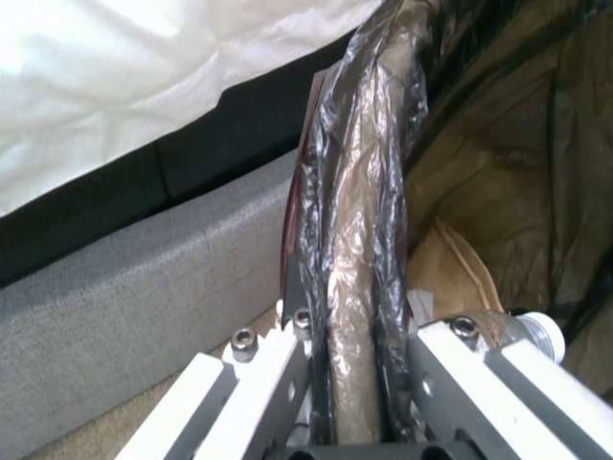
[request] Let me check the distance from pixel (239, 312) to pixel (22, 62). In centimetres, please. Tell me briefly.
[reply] Between pixel (239, 312) and pixel (22, 62), the distance is 33.3 cm.
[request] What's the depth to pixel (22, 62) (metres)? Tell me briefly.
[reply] Pixel (22, 62) is at a depth of 0.173 m.
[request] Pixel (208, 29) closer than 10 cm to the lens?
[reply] no
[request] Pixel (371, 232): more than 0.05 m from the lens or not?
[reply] yes
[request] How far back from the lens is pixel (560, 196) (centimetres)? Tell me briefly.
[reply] The distance between the lens and pixel (560, 196) is 22.7 cm.
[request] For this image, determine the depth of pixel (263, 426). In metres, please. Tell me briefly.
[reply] Pixel (263, 426) lies at roughly 0.073 m from the camera.
